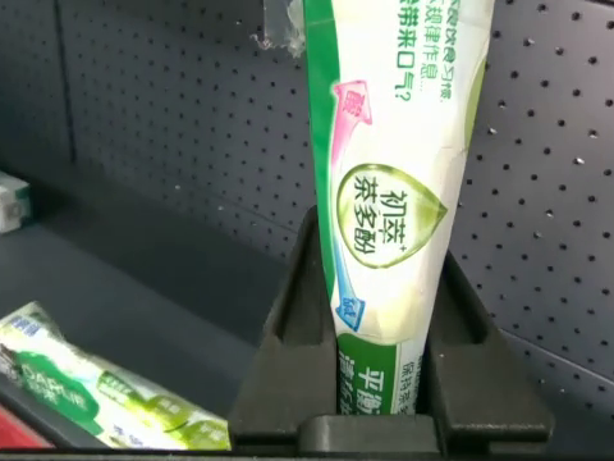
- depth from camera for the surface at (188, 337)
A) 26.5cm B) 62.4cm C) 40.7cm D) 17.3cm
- C)
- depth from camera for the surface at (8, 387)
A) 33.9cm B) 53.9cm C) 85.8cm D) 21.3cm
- A)
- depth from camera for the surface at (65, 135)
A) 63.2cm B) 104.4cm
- A)
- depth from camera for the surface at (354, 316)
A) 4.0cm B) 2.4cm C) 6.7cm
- C)
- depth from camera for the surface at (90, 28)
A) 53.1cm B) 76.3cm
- A)
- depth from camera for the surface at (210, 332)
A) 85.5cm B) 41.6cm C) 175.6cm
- B)
